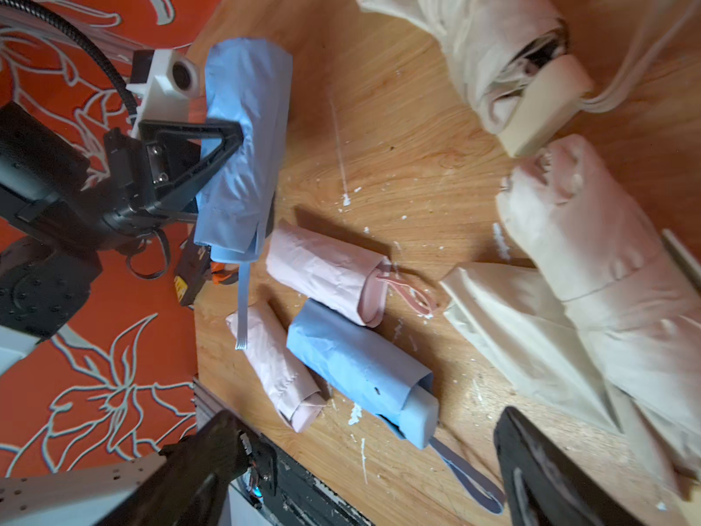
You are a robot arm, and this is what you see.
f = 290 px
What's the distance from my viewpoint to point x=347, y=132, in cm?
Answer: about 32.4 cm
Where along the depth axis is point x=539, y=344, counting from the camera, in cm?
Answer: about 18.3 cm
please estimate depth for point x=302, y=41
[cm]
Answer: about 36.9 cm
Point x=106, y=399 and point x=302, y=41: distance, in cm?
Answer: about 78.2 cm
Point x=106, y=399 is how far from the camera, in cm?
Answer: about 68.5 cm
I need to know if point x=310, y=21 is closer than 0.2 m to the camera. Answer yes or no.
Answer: no
